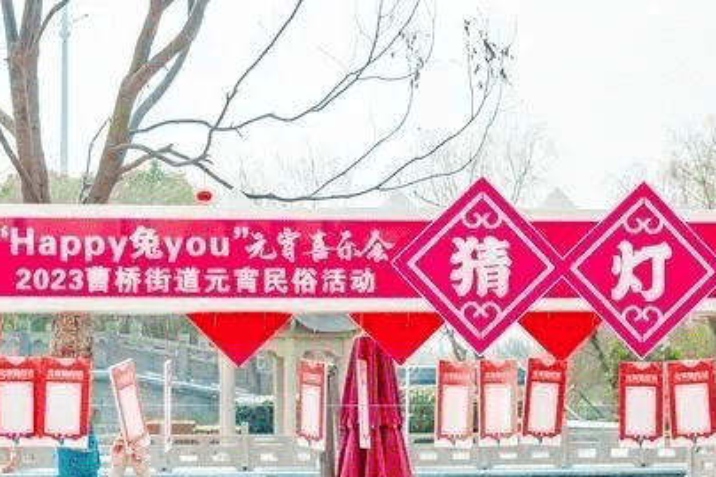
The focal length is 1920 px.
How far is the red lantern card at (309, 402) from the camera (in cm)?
837.5
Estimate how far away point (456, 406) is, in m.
7.812
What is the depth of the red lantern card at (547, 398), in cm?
777.0
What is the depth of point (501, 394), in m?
7.871
